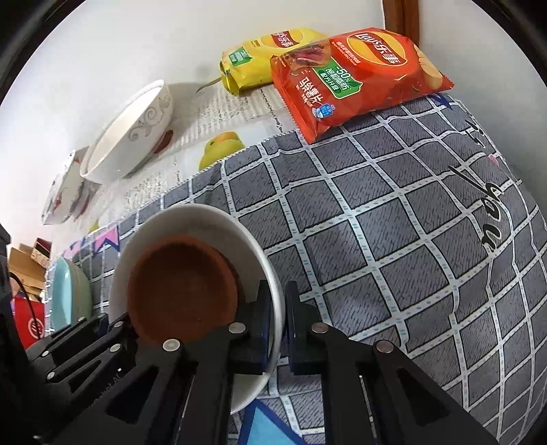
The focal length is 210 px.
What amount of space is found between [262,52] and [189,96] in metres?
0.172

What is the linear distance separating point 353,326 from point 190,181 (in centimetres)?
19.6

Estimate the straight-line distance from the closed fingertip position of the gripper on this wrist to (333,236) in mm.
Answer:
52

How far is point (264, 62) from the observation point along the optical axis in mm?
202

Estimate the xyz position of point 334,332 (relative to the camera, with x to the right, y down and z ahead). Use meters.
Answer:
(0.022, 0.039, 0.074)

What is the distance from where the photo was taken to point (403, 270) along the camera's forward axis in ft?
0.381

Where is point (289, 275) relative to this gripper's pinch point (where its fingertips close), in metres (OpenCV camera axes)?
(0.007, -0.007, 0.014)

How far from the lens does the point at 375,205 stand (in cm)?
13.9

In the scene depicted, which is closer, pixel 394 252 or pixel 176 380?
pixel 176 380

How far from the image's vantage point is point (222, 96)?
0.862ft

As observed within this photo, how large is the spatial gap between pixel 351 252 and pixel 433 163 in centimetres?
11.1

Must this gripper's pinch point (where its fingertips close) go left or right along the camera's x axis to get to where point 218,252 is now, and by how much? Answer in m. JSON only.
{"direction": "left", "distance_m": 0.035}

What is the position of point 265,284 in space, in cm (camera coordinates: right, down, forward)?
(-0.6, 2.5, 10.2)

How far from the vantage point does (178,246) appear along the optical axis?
4.55 inches

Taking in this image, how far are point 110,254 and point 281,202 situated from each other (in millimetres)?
232

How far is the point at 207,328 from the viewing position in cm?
11.0

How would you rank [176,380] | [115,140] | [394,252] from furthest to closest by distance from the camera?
[115,140] → [394,252] → [176,380]

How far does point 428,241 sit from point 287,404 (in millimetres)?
147

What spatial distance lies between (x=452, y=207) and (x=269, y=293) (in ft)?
0.470

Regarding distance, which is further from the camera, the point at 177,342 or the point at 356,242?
the point at 356,242

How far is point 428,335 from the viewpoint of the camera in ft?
0.323

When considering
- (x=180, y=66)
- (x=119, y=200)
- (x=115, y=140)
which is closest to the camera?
(x=119, y=200)

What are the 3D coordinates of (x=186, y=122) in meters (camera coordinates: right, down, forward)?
(-0.137, -0.166, 0.262)

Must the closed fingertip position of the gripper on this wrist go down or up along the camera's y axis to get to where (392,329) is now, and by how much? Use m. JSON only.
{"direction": "down", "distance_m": 0.019}

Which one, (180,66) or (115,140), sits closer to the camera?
(180,66)

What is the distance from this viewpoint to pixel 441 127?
14.8cm

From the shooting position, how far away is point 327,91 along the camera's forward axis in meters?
0.144
